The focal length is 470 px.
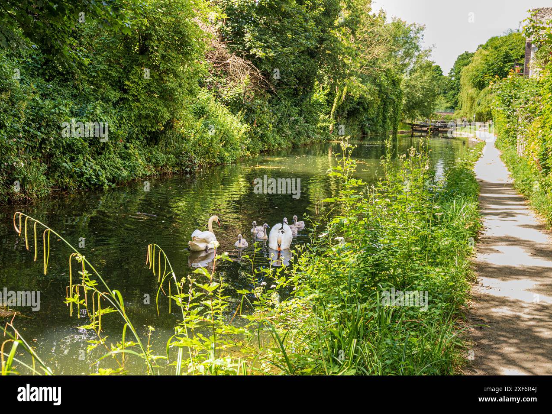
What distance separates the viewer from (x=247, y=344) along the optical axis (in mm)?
5075

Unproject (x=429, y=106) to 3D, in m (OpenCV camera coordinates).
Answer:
(25.10, -16.36, 76.26)

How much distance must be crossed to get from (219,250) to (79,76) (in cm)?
1037

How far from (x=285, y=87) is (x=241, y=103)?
850 cm

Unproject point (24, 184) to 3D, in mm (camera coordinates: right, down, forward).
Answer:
(-6657, -589, 12383)

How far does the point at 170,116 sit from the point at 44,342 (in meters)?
14.3

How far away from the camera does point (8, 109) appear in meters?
11.8

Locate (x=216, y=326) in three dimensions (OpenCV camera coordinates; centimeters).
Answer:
(-70, 140, 549)

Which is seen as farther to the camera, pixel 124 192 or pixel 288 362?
pixel 124 192

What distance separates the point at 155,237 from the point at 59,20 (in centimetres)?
497

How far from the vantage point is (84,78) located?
16313 mm

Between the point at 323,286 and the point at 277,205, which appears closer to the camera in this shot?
the point at 323,286

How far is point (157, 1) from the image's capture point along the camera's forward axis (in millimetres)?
16002

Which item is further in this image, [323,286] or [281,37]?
[281,37]

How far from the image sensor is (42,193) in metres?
12.9

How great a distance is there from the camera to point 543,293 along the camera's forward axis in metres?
5.70

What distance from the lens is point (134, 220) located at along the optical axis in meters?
11.4

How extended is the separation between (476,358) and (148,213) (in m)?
9.54

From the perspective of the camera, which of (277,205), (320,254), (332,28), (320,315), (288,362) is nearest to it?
(288,362)

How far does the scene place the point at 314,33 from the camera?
3434cm

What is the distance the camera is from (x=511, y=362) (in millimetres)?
4077

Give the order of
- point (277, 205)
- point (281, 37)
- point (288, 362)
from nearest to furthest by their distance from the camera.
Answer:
point (288, 362) < point (277, 205) < point (281, 37)

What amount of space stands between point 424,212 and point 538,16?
2452cm
